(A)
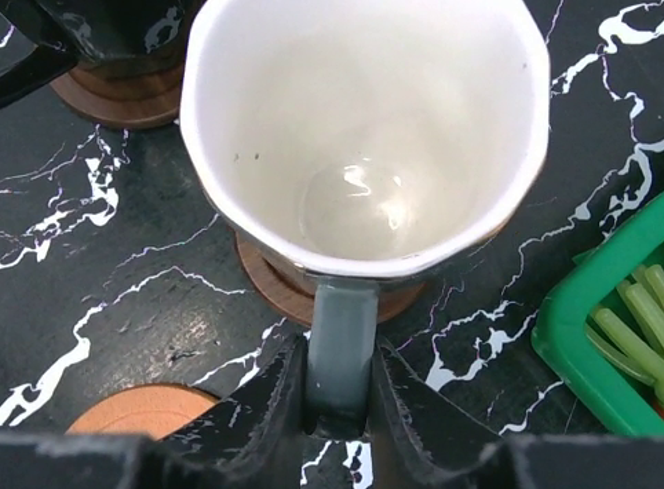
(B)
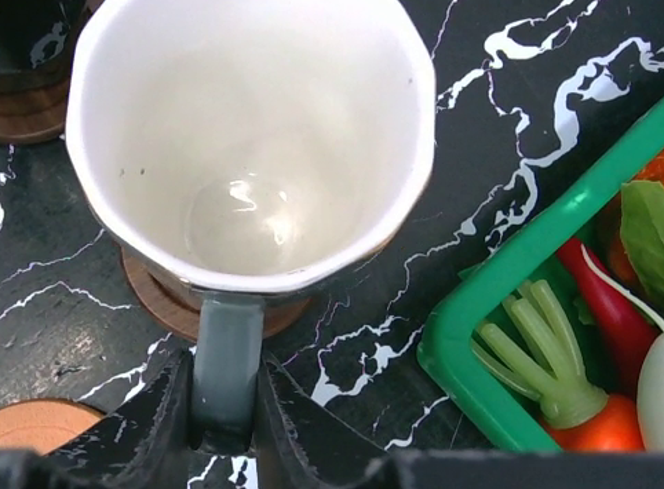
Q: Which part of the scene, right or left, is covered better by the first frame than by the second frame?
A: left
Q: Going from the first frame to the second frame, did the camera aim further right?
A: yes
